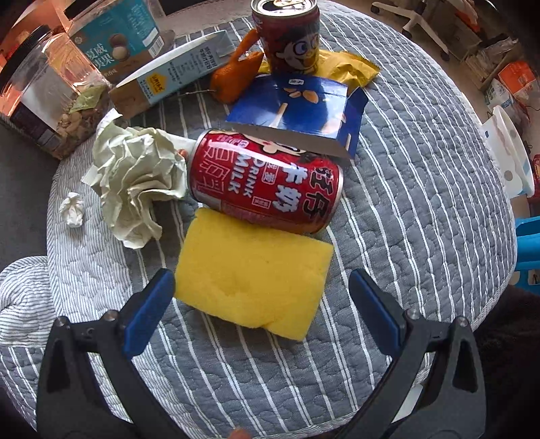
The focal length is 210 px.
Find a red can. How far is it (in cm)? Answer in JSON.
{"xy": [250, 179], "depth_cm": 10.6}
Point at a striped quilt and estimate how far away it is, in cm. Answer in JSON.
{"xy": [422, 215], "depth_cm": 14.4}
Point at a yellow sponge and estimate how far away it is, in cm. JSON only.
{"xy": [248, 275], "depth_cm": 11.0}
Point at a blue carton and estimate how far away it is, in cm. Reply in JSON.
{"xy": [302, 111], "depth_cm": 13.8}
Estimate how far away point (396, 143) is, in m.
0.162
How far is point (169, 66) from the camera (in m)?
0.131
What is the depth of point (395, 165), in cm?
15.7
